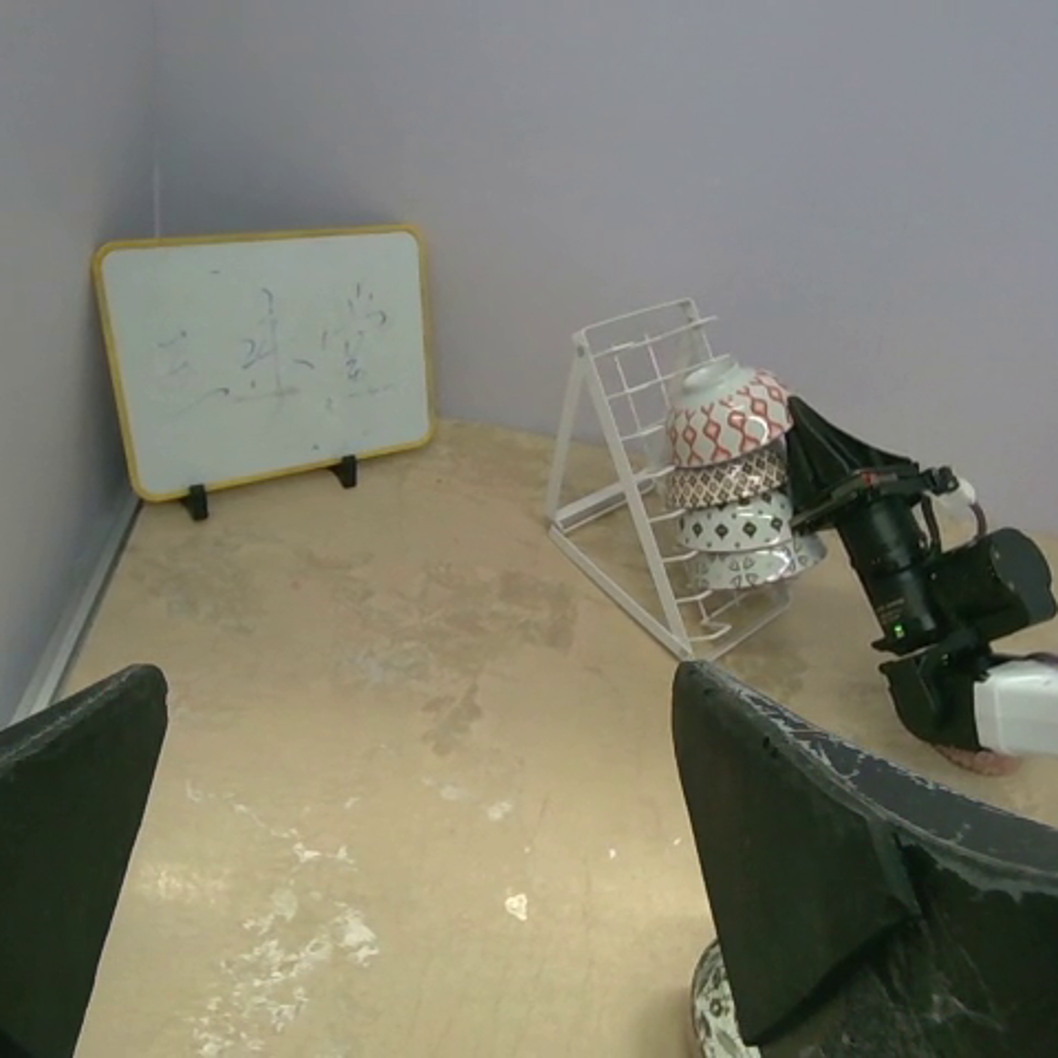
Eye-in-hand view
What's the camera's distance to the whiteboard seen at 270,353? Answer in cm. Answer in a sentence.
From where the picture was taken, the whiteboard seen at 270,353 is about 75.5cm away.
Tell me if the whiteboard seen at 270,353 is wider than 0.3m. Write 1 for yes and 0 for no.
0
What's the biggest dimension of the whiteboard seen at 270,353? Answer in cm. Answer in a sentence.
Physically, the whiteboard seen at 270,353 is about 29.6cm in length.
